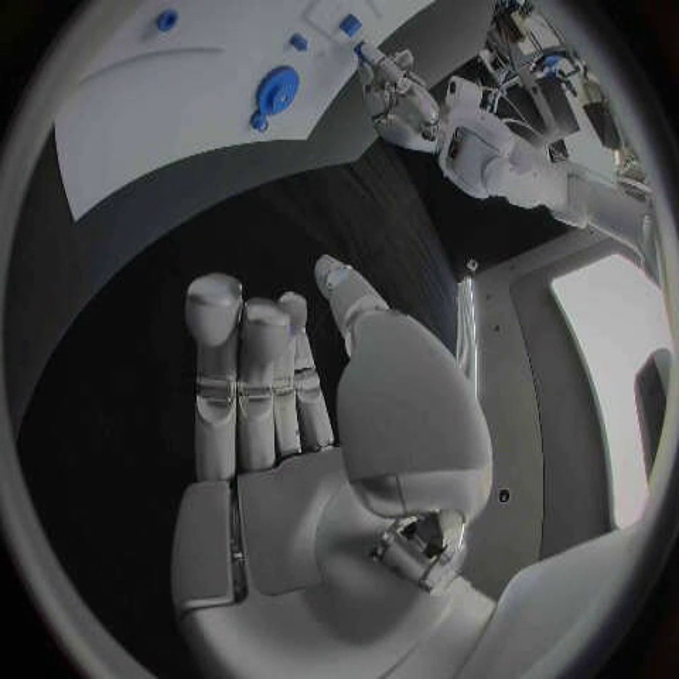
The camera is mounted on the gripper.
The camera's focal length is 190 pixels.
farther item, pixel x=276, y=171 vs pixel x=459, y=208 ... pixel x=459, y=208
pixel x=476, y=326 camera distance (m) ... 1.80
pixel x=399, y=200 or pixel x=263, y=177 farther away ... pixel x=399, y=200
sensor-to-pixel x=371, y=256 distance (m) ... 1.09
depth reading for pixel x=498, y=299 (m) ... 1.69
Euclidean pixel x=459, y=208–pixel x=263, y=177 (m) ... 2.68
